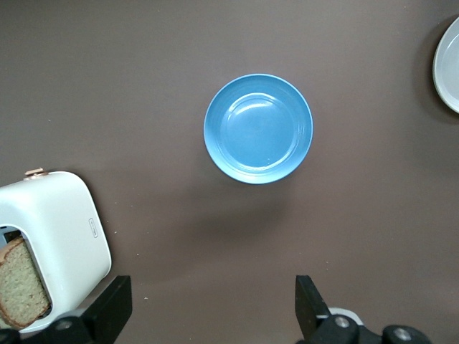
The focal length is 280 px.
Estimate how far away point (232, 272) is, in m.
0.583
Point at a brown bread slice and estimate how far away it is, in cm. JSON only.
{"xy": [21, 282], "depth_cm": 37.6}
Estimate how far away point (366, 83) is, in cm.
51.5
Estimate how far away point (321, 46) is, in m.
0.503
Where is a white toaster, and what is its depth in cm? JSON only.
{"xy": [61, 237], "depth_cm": 42.8}
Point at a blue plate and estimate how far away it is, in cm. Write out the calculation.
Position in the image: (258, 128)
Edge pixels: (203, 129), (313, 129)
Apparent size = 313 - 203 = 110 px
Actual size ≈ 19.9 cm
Depth = focal length * actual size / apparent size = 280 * 19.9 / 110 = 50.7 cm
